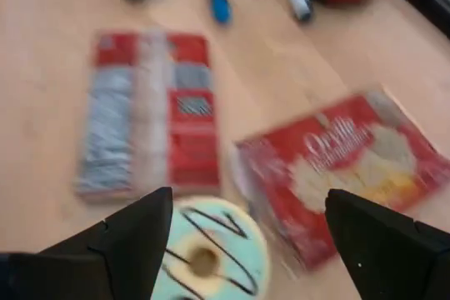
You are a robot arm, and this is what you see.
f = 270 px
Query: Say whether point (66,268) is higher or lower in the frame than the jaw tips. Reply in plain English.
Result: Point (66,268) is lower in the frame.
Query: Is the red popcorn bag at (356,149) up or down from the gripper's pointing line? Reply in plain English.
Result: In the end effector's frame, the vertical direction toward the red popcorn bag at (356,149) is down.
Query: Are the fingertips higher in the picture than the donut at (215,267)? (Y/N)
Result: Y.
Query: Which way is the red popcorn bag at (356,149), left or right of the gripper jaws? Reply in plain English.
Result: In this image, the red popcorn bag at (356,149) sits on the gripper's right.
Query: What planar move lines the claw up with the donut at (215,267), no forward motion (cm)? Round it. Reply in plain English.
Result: The gripper is lined up with the donut at (215,267) once it moves 1 cm left and 7 cm down.
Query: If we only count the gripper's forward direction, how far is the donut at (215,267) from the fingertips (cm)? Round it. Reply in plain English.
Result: The forward distance from the fingertips along the gripper's axis to the donut at (215,267) is 3 cm.
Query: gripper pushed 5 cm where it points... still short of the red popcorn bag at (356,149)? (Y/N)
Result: Y
